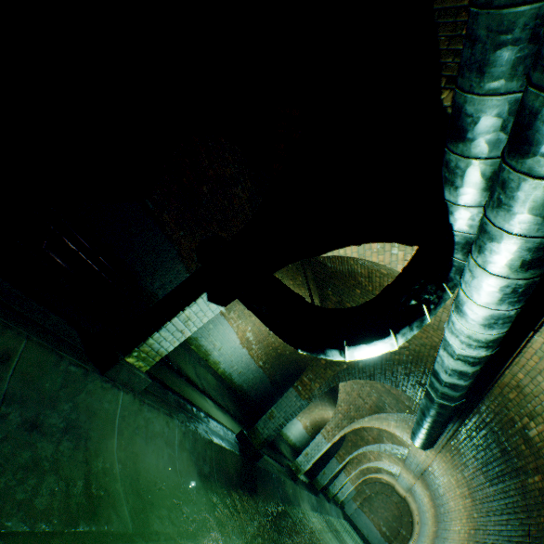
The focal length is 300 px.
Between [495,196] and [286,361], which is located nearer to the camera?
[495,196]

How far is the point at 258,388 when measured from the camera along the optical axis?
16.1 m

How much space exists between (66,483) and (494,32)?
431 centimetres

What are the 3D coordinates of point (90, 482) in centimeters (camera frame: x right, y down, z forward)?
(-149, 172, 234)

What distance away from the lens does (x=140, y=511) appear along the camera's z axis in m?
2.64

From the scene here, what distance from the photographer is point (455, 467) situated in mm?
9245

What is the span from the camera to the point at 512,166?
212 cm

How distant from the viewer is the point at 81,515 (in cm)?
205

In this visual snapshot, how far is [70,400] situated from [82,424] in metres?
0.25

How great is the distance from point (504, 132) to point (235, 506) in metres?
6.00

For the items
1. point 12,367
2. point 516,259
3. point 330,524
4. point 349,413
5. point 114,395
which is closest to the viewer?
point 12,367

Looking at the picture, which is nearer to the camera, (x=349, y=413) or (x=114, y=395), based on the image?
(x=114, y=395)

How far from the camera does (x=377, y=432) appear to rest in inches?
557

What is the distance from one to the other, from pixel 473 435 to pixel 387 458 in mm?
12445

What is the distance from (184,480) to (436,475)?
12323mm

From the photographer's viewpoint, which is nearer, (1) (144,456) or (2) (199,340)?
(1) (144,456)

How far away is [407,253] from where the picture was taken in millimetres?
4417

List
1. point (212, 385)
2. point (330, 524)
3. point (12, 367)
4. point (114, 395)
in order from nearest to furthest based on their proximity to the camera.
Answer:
1. point (12, 367)
2. point (114, 395)
3. point (212, 385)
4. point (330, 524)

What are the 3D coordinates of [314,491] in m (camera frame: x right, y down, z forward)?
(2.03, 10.62, 14.06)

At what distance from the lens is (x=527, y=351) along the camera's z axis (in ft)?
14.1

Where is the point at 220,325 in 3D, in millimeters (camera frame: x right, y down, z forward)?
(-2056, 2130, 11674)

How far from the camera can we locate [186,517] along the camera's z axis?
10.6ft

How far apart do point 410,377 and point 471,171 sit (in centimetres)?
626
